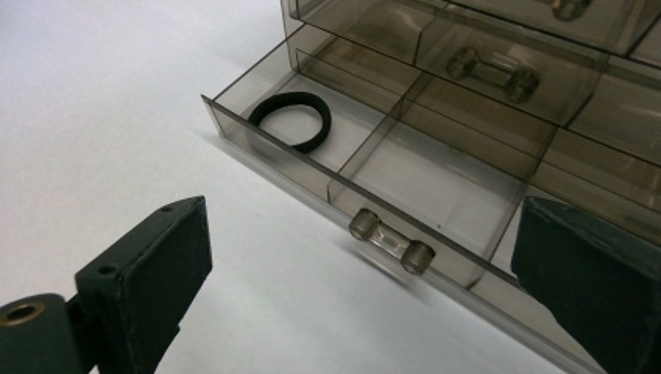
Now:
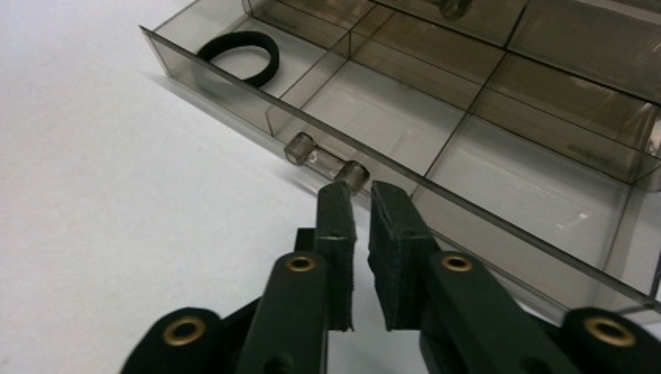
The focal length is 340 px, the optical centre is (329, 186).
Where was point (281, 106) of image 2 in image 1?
[343, 183]
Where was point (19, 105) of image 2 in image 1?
[81, 165]
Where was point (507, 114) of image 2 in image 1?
[563, 185]
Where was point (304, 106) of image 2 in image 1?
[358, 171]
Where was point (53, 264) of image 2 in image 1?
hidden
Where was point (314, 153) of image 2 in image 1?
[378, 230]
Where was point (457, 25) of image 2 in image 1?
[519, 105]
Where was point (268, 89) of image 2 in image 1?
[322, 152]
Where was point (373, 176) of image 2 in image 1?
[439, 256]
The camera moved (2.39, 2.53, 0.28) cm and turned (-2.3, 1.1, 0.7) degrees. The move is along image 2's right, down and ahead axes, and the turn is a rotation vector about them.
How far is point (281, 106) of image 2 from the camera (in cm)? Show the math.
Match in image 1: (343, 183)
Lens distortion: small
Corrected for the turn = (343, 183) rotated by (2.3, -1.1, -0.7) degrees = (336, 169)
Shift in y = 169 - 106 = 63 px
Pixels from centre = 169 - 186 = -17 px
Depth = (focal length × move down - pixels from centre × move ahead) / shift = (340 × 2.53 - (-17) × 0.28) / 63 = (860.2 - (-4.76)) / 63 = 864.96 / 63 = 13.7 cm
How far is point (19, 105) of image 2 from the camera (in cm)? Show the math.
Match in image 1: (81, 165)
Lens distortion: small
Corrected for the turn = (81, 165) rotated by (2.3, -1.1, -0.7) degrees = (70, 154)
Shift in x = 70 - 19 = 51 px
Pixels from centre = 70 - 329 = -259 px
Depth = (focal length × move right - pixels from centre × move ahead) / shift = (340 × 2.39 - (-259) × 0.28) / 51 = (812.6 - (-72.52)) / 51 = 885.12 / 51 = 17.4 cm
